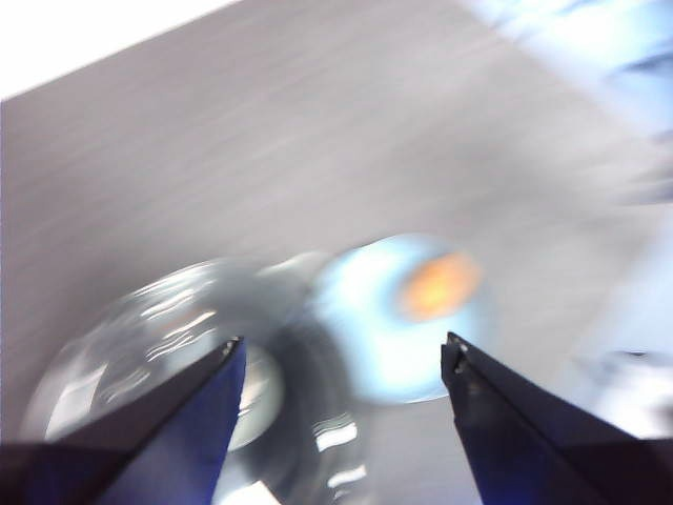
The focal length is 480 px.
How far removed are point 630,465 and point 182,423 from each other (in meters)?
0.074

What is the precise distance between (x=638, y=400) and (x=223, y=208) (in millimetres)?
555

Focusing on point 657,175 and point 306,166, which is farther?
point 657,175

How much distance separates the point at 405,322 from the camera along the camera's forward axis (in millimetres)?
571

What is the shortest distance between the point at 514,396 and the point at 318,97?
2.254 ft

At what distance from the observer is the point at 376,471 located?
0.490 meters

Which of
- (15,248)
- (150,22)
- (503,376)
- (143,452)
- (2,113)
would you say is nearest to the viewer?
(143,452)

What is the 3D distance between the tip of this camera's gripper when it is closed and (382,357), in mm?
425

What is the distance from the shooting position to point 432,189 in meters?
0.675

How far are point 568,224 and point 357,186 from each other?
305mm

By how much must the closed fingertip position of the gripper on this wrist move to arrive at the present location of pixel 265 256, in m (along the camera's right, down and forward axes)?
(-0.097, -0.023, 0.452)

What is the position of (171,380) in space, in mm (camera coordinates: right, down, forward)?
(-37, 27, 103)

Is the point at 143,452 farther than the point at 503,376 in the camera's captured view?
No

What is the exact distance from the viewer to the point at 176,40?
732 millimetres

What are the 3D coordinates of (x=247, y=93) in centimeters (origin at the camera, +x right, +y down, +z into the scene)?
(-14.2, -23.6, 70.5)

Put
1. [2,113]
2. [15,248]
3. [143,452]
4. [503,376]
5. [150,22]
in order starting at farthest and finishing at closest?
[150,22]
[2,113]
[15,248]
[503,376]
[143,452]

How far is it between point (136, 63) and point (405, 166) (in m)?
0.419

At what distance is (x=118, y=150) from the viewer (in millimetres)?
622

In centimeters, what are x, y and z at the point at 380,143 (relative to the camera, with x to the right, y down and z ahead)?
(5.2, -16.1, 70.0)

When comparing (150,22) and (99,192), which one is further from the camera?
(150,22)

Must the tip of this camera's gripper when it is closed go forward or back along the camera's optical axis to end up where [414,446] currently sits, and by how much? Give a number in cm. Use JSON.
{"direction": "forward", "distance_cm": 37.2}

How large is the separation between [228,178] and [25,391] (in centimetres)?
32.6

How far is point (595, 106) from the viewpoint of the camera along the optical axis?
2.647 feet

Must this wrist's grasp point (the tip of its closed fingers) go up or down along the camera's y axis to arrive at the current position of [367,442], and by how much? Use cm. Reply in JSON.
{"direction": "down", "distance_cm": 17.1}

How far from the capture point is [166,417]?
0.286 feet

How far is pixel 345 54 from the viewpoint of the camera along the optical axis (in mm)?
777

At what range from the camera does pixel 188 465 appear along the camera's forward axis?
0.312 feet
